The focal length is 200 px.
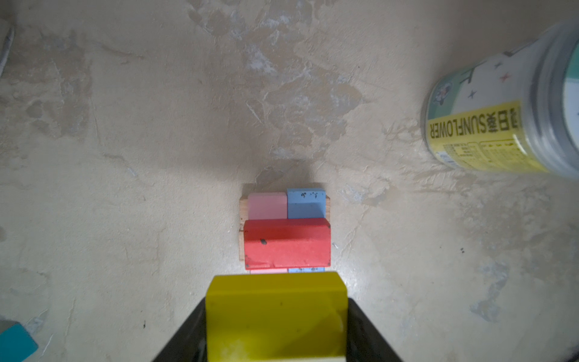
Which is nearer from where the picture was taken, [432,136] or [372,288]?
[432,136]

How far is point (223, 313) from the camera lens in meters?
0.08

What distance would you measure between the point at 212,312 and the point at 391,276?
0.18 metres

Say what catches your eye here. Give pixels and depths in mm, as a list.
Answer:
- light blue block (306, 204): 151 mm
- pink block (267, 205): 150 mm
- red block (287, 243): 137 mm
- worktop (125, 157): 173 mm
- round jar (489, 131): 127 mm
- yellow block (275, 320): 84 mm

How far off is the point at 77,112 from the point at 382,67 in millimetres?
260

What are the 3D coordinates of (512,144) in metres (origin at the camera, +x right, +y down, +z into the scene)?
(0.137, -0.017, 0.118)

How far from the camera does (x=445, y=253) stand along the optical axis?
0.630 feet

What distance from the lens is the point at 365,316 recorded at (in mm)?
76

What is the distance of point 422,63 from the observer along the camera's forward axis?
6.90 inches

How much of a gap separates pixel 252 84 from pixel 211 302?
14.9 cm

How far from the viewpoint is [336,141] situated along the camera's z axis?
0.18 m

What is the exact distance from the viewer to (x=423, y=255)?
19.1 centimetres

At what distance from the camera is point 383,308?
195mm

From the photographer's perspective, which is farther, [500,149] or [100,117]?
[100,117]

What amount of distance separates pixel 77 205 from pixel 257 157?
159 mm

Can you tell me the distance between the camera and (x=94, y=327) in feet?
0.61

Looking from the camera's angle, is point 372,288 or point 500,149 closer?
point 500,149

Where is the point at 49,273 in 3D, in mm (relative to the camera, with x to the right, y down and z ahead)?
(-203, 82, 180)
